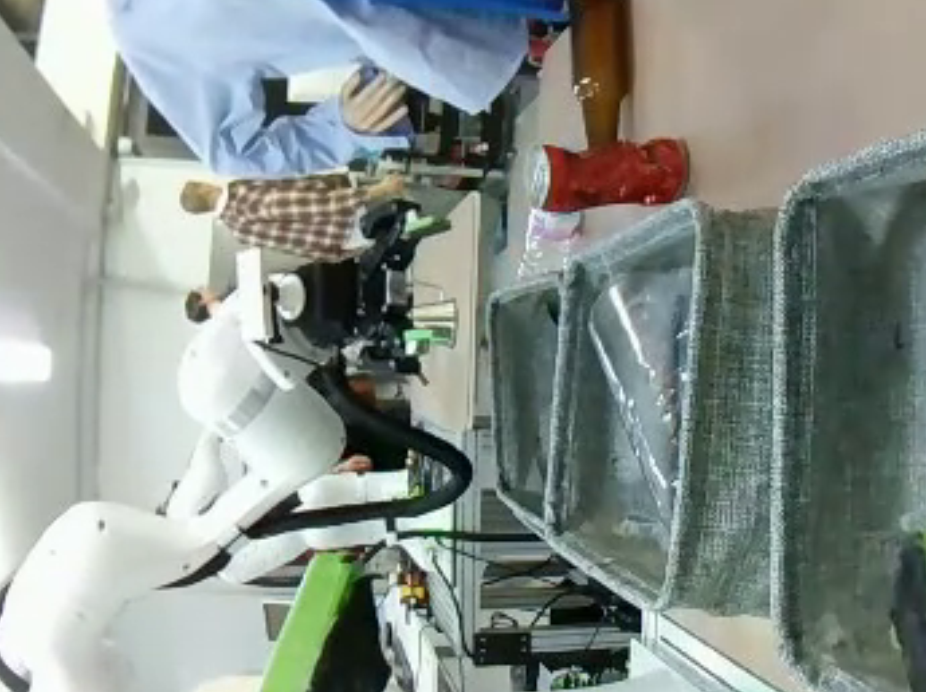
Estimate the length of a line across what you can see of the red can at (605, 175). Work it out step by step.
Real span ~ 12.2 cm
Edge pixels: (531, 179), (687, 172)
Span in the image = sqrt((687 - 531)**2 + (179 - 172)**2) = 156 px
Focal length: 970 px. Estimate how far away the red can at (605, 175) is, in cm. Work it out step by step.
Depth = focal length * real span / span in the image = 970 * 12.2 / 156 = 75.9 cm
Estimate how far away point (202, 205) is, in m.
4.885
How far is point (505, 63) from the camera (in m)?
1.266
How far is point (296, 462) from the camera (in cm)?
88.2
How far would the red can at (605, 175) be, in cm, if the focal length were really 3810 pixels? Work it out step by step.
Depth = focal length * real span / span in the image = 3810 * 12.2 / 156 = 298.0 cm
